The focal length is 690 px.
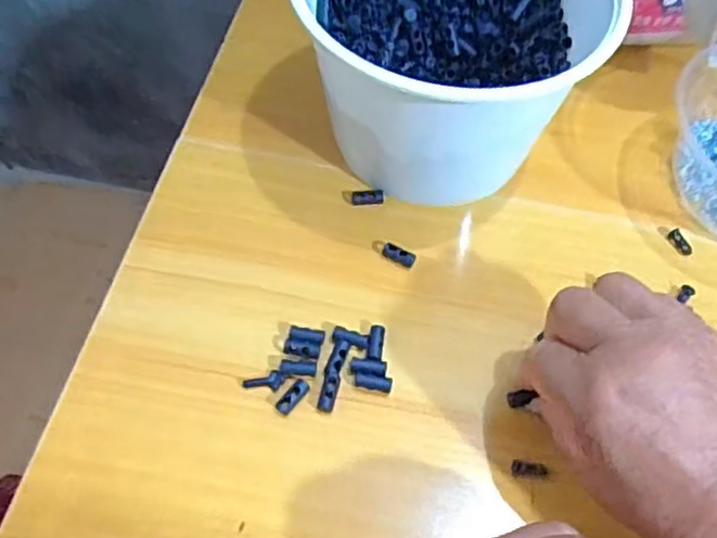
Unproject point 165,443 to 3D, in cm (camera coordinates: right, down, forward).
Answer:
(-9.1, 8.2, 32.7)

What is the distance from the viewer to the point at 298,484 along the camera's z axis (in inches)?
12.51

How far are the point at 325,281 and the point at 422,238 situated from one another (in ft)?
0.203

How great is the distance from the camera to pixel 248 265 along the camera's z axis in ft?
1.232

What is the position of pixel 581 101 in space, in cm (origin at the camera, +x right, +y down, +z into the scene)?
(14.7, -11.0, 44.9)

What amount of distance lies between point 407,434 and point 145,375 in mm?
132

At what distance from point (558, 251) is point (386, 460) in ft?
0.520

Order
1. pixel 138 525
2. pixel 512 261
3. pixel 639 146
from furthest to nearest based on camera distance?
pixel 639 146
pixel 512 261
pixel 138 525

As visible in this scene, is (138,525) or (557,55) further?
(557,55)

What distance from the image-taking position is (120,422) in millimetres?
330

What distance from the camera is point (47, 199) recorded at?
106.6cm

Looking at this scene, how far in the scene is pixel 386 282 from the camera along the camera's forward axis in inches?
14.77

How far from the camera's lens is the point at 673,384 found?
0.256m

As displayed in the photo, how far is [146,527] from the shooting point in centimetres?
30.5

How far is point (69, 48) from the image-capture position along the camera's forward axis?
0.809 m

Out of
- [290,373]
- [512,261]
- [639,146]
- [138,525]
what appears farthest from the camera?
[639,146]

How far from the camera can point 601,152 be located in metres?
0.427

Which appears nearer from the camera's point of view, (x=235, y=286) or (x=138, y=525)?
(x=138, y=525)

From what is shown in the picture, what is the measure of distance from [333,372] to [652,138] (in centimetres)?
25.6

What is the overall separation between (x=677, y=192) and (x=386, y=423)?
0.751 ft

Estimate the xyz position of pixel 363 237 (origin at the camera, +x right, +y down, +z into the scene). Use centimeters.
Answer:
(0.3, -1.8, 39.0)

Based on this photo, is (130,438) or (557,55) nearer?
(130,438)

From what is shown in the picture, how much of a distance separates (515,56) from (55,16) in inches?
22.79
